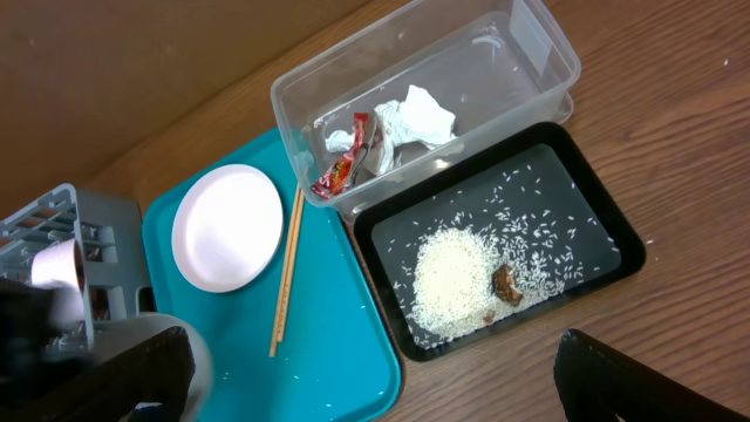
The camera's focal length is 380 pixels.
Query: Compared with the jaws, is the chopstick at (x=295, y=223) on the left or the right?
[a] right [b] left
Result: [b]
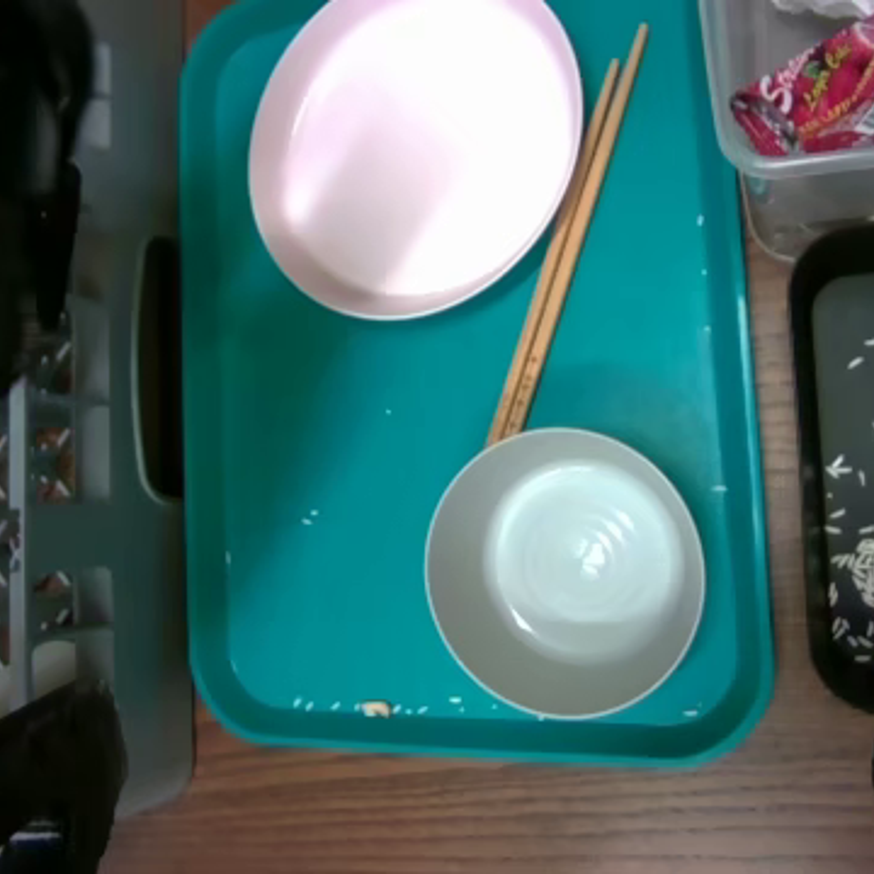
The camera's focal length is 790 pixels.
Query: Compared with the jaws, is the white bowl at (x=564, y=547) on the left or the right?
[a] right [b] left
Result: [a]
